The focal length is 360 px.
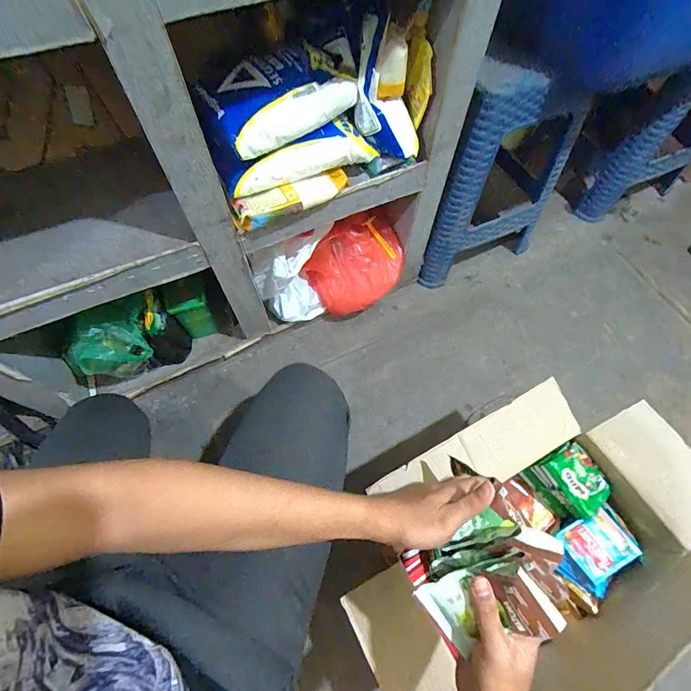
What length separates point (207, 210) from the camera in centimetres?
52.9

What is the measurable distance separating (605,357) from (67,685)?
1.074 m

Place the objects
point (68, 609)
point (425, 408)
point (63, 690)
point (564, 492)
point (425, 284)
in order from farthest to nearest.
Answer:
point (425, 284) → point (425, 408) → point (564, 492) → point (68, 609) → point (63, 690)

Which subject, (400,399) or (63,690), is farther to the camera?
(400,399)

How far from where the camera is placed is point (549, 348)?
2.950 ft

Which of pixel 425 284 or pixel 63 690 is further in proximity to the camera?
pixel 425 284

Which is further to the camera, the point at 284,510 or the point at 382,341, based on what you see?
the point at 382,341

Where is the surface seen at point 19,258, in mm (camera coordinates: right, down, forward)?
(-515, -137, 564)

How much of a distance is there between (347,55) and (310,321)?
0.534 m

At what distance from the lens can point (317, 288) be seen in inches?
32.18

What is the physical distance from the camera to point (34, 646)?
23.5 cm

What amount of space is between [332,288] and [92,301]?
0.451 metres

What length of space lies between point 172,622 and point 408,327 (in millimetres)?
730

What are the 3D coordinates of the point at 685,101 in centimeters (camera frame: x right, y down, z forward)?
(78.7, -56.4, 82.6)

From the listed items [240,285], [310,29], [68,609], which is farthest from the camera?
[240,285]

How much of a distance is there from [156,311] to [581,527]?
842mm

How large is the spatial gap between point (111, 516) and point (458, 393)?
0.718 m

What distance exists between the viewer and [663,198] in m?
1.119

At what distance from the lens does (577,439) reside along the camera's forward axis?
61.2cm

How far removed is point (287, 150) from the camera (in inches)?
20.94

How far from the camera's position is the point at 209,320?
2.659 ft

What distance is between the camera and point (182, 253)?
0.563m

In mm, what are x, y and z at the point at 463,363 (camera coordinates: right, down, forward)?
(290, 45, 874)
